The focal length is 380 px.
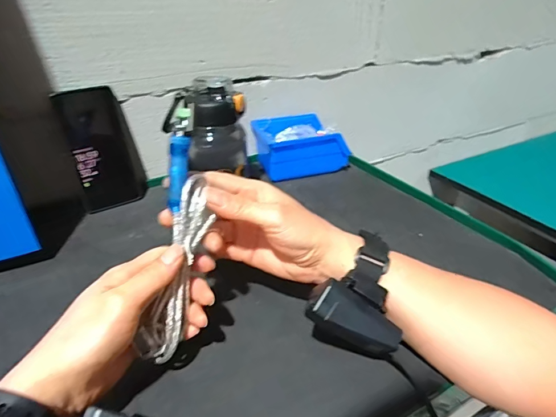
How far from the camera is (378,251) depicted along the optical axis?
0.323 meters

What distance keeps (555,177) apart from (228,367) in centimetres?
108.4

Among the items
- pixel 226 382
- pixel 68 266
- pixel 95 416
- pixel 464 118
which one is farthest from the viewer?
pixel 464 118

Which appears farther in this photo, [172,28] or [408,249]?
[172,28]

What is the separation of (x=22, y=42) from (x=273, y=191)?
36.6 cm

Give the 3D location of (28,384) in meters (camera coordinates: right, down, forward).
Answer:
(-0.141, 0.100, 0.217)

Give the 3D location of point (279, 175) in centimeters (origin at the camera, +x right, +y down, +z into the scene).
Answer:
(0.2, -5.2, 60.9)

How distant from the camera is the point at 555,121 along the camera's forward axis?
1271mm

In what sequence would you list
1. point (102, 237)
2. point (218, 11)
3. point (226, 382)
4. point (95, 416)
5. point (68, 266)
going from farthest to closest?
point (218, 11), point (102, 237), point (68, 266), point (226, 382), point (95, 416)

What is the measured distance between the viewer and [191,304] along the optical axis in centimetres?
30.8

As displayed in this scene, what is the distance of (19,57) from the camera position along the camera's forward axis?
452 millimetres

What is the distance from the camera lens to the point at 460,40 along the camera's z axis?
3.488 ft

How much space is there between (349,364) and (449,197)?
2.390 feet

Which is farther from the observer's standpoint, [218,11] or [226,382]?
[218,11]

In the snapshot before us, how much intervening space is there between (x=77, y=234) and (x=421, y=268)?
40.9 cm

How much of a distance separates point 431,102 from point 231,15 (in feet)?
4.319

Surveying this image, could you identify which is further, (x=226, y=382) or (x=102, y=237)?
(x=102, y=237)

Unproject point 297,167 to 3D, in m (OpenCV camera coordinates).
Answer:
(0.030, -0.065, 0.608)

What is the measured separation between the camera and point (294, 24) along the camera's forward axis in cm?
61.4

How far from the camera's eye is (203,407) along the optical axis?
29.9 cm

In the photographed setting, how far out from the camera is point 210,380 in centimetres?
31.5

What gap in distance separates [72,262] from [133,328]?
0.791 feet

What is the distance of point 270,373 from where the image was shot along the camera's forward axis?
33.1 cm
